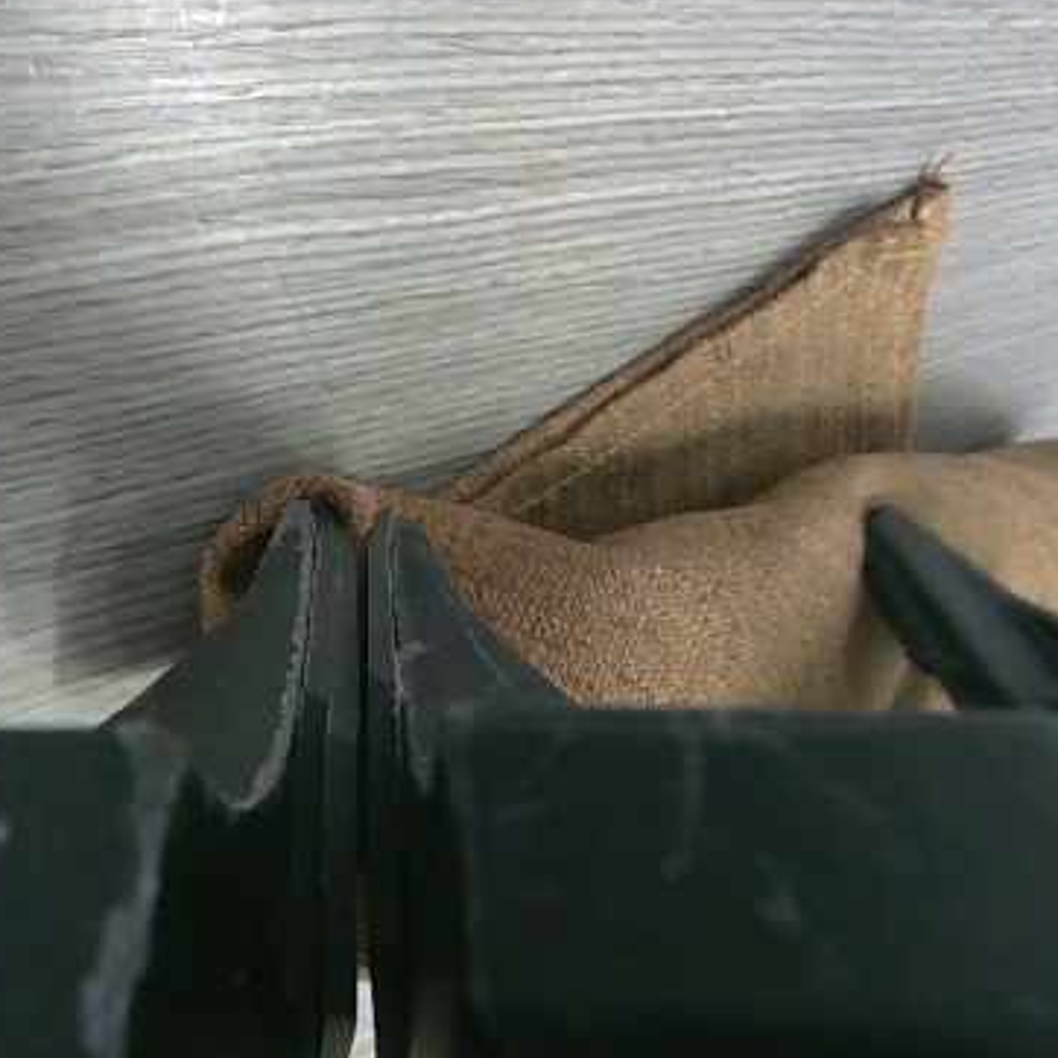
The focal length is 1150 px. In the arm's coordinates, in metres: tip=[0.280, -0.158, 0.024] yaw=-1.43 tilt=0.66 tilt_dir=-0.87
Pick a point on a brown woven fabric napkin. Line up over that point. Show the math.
Brown woven fabric napkin: pixel (656, 542)
Going straight down, the gripper lands at: (304, 479)
Offset right in the image: about 0.051 m
Offset up in the image: about -0.019 m
Image right, in the arm's axes = (cos(yaw), sin(yaw)) = (cos(-1.43), sin(-1.43)) = (0.140, -0.990)
Image up, in the arm's axes = (-sin(yaw), cos(yaw)) = (0.990, 0.140)
Move = offset right * image right + offset up * image up = 0.051 * (0.140, -0.990) + (-0.019) * (0.990, 0.140) = (-0.012, -0.053) m
New position = tip + move = (0.280, -0.158) + (-0.012, -0.053) = (0.268, -0.211) m
Distance to move = sqrt((-0.012)^2 + (-0.053)^2) = 0.054 m
Lined up already (within 0.02 m)? 0.054 >= 0.02, so no
